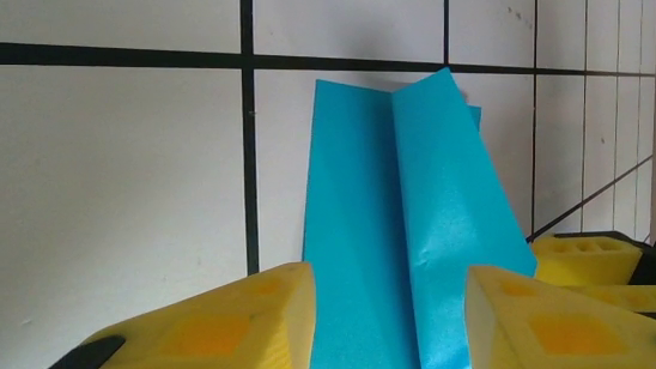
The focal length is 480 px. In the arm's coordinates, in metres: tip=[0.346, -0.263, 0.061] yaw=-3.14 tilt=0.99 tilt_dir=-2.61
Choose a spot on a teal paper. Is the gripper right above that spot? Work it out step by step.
Teal paper: at (461, 225)
Going straight down, the gripper lands at: (234, 242)
Gap right in the picture ≈ 0.072 m
Gap up in the picture ≈ -0.005 m, ignoring height (the point only appears above the landing spot because of the viewpoint)
Picture right, in the arm's axes = (cos(yaw), sin(yaw)) = (cos(-3.14), sin(-3.14)) = (-1.000, -0.002)
Picture up, in the arm's axes = (-sin(yaw), cos(yaw)) = (0.002, -1.000)
Move = gap right × picture right + gap up × picture up = 0.072 × (-1.000, -0.002) + (-0.005) × (0.002, -1.000) = (-0.072, 0.005) m
New position = tip + move = (0.346, -0.263) + (-0.072, 0.005) = (0.274, -0.258) m
Length of the move = √((-0.072)² + 0.005²) = 0.072 m
Lined up (within 0.02 m)? 0.072 ≥ 0.02, so no
